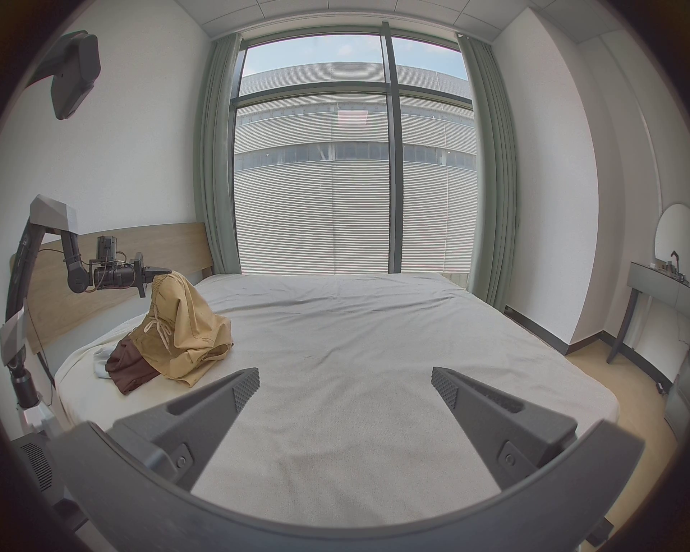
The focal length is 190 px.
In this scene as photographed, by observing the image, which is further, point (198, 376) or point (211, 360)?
point (211, 360)

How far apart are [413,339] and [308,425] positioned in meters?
0.434

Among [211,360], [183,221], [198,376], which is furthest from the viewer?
[183,221]

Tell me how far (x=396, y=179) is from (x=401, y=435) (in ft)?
4.943

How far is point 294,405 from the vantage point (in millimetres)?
369

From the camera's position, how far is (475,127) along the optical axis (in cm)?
111.0

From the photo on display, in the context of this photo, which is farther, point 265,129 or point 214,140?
point 265,129

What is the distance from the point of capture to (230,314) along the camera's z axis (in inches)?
31.01

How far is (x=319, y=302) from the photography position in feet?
3.085

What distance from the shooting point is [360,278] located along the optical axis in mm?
1344

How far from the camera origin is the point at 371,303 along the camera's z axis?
0.912m

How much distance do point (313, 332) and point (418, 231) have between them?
120.0cm

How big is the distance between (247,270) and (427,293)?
1496 mm

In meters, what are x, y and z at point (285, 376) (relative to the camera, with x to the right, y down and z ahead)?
(-0.161, 0.275, 0.458)

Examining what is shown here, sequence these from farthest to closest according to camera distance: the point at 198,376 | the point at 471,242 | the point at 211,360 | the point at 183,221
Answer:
1. the point at 471,242
2. the point at 183,221
3. the point at 211,360
4. the point at 198,376

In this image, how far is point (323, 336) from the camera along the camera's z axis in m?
0.646

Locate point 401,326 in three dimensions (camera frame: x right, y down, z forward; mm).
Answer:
(224, 197, 700)

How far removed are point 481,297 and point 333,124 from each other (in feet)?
6.476

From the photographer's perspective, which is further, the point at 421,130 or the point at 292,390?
the point at 421,130

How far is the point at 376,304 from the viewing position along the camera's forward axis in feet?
2.957

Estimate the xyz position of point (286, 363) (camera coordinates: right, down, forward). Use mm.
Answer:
(-172, 258, 508)

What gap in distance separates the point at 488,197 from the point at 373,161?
99.7cm

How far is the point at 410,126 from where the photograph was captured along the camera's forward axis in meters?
1.236
